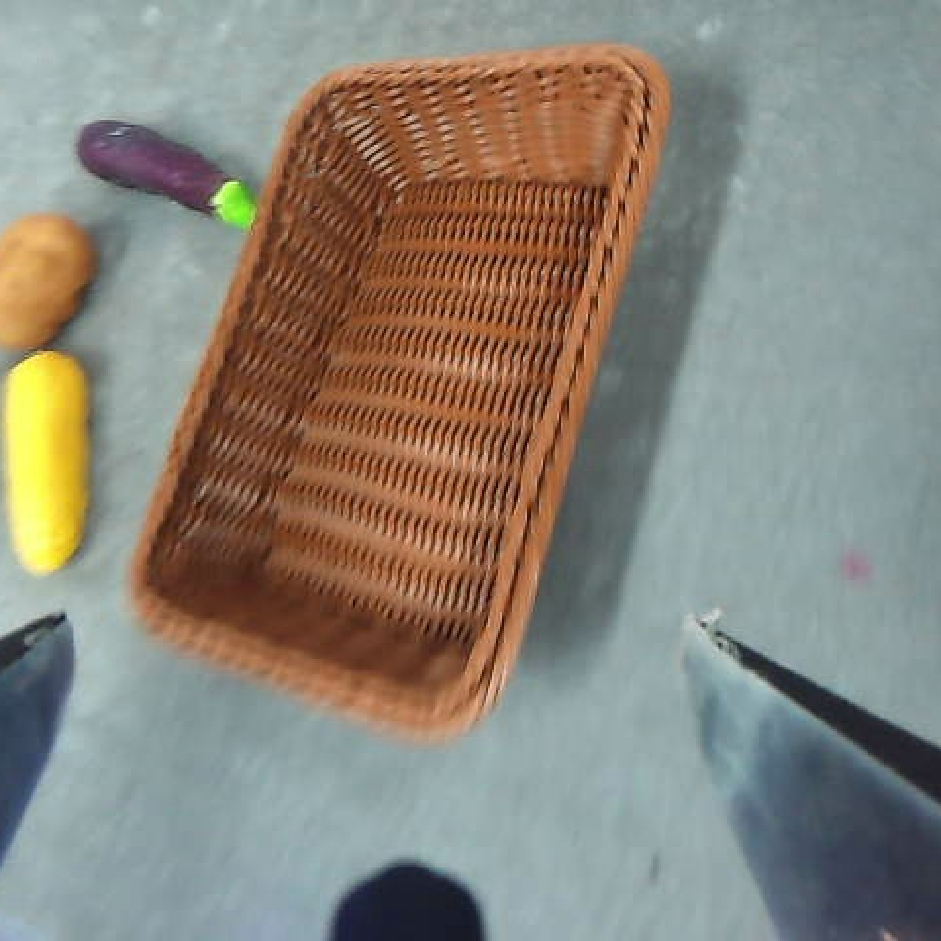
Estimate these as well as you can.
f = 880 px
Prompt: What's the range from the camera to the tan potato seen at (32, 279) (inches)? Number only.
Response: 20.8

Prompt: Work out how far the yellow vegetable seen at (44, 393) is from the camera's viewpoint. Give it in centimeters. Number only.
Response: 50.5

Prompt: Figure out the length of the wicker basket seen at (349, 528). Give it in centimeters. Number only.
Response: 28.3

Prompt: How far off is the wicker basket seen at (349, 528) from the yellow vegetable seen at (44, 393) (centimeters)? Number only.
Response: 21.0

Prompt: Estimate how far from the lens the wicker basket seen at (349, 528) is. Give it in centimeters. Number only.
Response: 42.1

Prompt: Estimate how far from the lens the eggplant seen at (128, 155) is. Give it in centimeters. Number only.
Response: 53.4

